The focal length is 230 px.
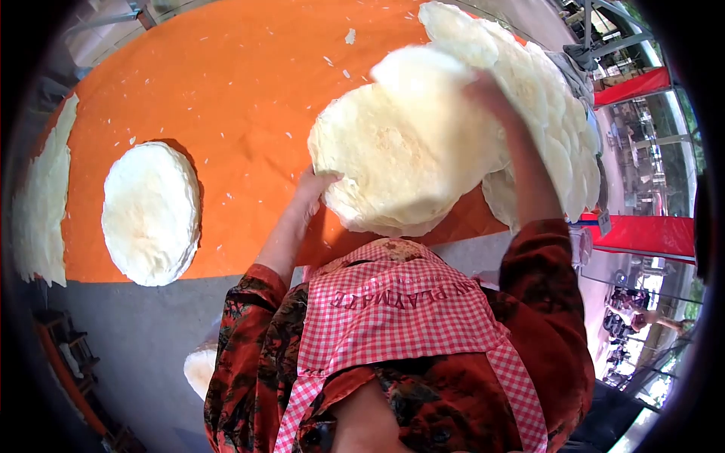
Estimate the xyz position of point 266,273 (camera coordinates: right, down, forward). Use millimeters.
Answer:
(-152, 75, 355)

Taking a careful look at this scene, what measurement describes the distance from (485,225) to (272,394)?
27.97 inches

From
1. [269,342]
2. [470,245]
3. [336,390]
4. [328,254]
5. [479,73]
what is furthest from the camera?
[470,245]

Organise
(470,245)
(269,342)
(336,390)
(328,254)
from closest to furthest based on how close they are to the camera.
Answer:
(336,390), (269,342), (328,254), (470,245)

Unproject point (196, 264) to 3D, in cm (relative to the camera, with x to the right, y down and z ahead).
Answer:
(-40.9, 9.2, 47.4)

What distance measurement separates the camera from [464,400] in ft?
0.442

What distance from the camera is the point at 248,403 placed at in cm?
16.6

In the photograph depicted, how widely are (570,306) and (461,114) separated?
1.230 feet

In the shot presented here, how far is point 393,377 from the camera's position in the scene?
0.542 ft

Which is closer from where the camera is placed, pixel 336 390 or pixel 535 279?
pixel 336 390

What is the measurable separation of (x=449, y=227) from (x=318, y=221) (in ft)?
1.186

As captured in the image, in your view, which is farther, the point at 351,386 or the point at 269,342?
the point at 269,342

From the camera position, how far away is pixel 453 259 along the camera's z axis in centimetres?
147.6

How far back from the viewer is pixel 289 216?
1.359ft

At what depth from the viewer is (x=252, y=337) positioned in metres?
0.267

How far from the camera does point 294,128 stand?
0.518 m

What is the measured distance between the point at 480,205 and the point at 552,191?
1.196 ft

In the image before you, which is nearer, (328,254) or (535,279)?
(535,279)

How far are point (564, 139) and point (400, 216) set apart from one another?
100.5 centimetres

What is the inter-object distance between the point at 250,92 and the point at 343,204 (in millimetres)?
391

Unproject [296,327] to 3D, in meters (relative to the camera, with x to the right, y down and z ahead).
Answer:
(-0.075, 0.120, 0.254)

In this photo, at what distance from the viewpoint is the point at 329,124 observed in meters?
0.513

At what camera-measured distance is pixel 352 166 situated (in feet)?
1.717
